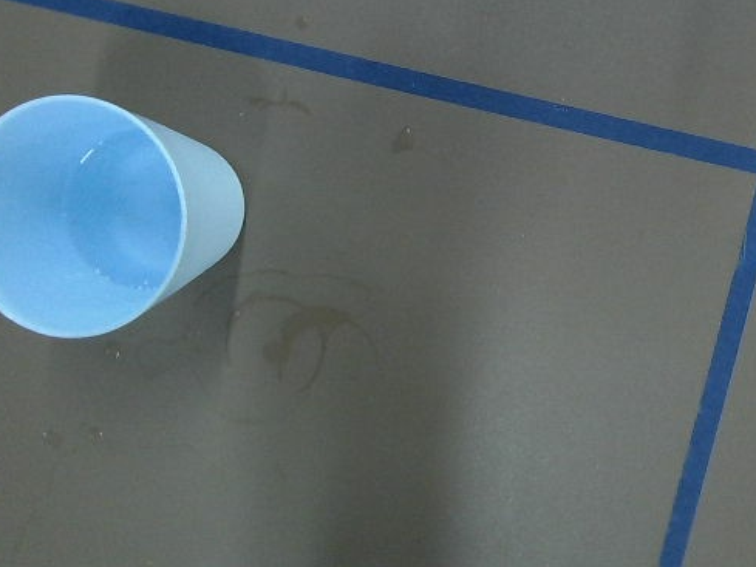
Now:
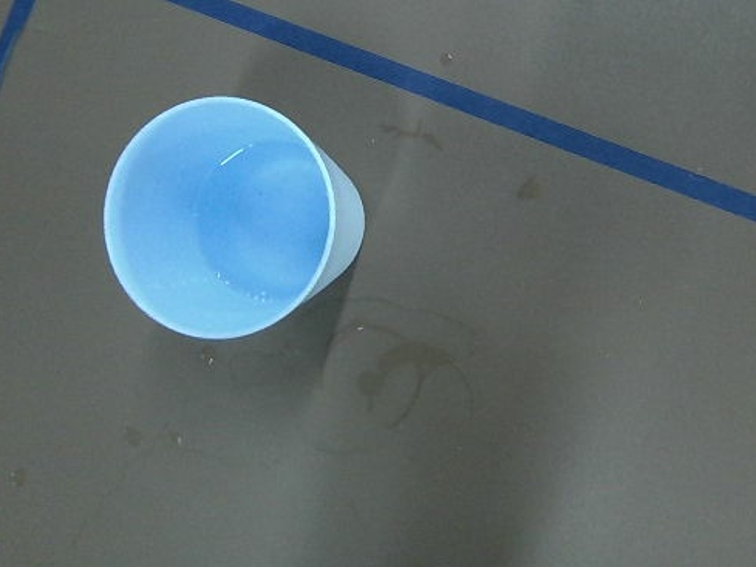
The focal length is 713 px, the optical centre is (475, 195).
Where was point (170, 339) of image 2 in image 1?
[66, 341]
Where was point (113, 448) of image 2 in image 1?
[35, 453]
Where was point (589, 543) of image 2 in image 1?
[506, 466]
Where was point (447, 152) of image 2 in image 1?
[316, 116]
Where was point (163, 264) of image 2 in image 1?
[32, 270]
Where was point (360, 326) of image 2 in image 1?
[258, 299]
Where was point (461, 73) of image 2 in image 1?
[318, 35]
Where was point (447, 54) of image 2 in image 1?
[301, 18]
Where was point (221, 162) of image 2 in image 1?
[83, 159]
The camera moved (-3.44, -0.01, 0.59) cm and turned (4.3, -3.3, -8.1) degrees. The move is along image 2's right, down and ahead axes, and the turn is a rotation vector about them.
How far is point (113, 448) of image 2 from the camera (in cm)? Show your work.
Match in image 1: (35, 453)
Lens distortion: small
Without the rotation = (35, 453) rotated by (-4.3, 3.3, 8.1) degrees = (44, 443)
Parallax in x = 44 − 113 = -69 px
Pixels from centre = 44 − 475 = -431 px
Depth = (focal length × move right − pixels from centre × move ahead) ÷ parallax = (713 × (-3.44) − (-431) × 0.59) ÷ (-69) = (-2452.72 − (-254.29)) ÷ (-69) = -2198.43 ÷ (-69) = 31.9 cm
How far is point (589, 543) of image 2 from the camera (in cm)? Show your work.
Match in image 1: (506, 466)
Lens distortion: small
Without the rotation = (506, 466) rotated by (-4.3, 3.3, 8.1) degrees = (505, 535)
Parallax in x = 505 − 589 = -84 px
Pixels from centre = 505 − 475 = 30 px
Depth = (focal length × move right − pixels from centre × move ahead) ÷ parallax = (713 × (-3.44) − 30 × 0.59) ÷ (-84) = (-2452.72 − 17.7) ÷ (-84) = -2470.42 ÷ (-84) = 29.4 cm
